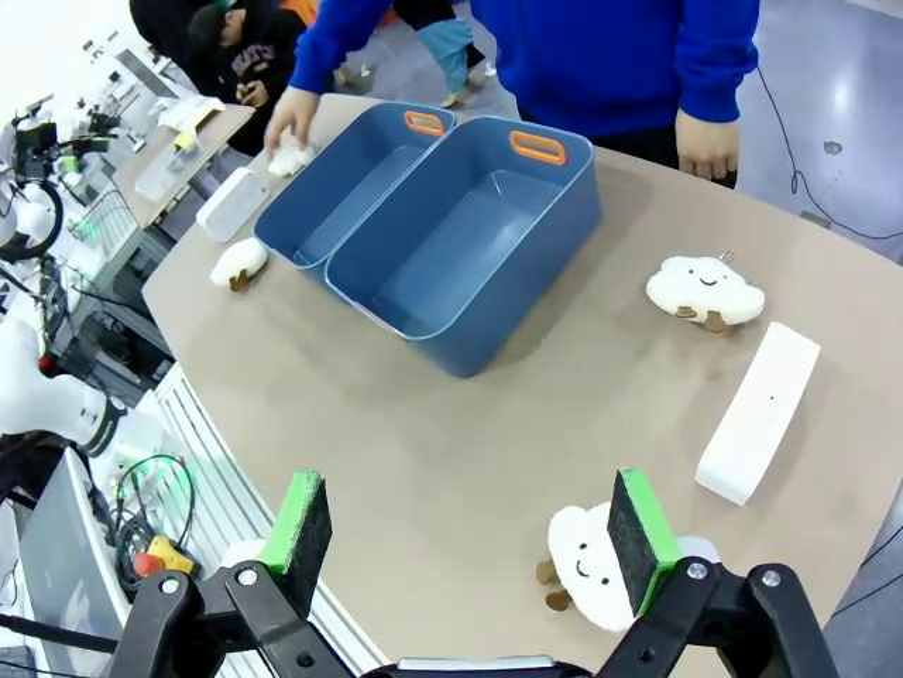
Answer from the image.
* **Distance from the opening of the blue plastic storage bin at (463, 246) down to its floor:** 91 millimeters
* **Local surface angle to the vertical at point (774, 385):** 86 degrees
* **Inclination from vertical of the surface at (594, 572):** 82 degrees
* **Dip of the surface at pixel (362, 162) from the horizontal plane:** 85 degrees
